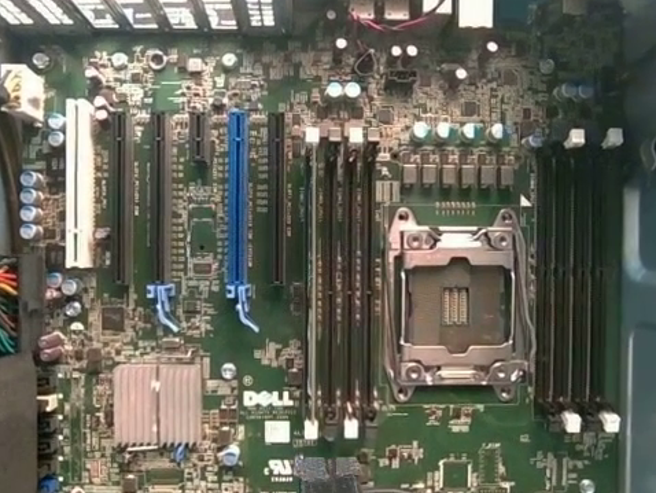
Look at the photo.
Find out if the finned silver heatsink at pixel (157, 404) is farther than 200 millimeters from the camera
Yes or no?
yes

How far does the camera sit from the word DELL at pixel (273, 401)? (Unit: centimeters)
About 28.5 centimeters from the camera.

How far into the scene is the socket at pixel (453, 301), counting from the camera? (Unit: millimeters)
291 millimeters from the camera.

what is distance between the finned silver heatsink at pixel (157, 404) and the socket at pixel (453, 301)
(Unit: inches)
Close to 6.5 inches.

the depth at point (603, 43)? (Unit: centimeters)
Around 30.3 centimeters.

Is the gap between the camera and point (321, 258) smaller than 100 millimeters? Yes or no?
no

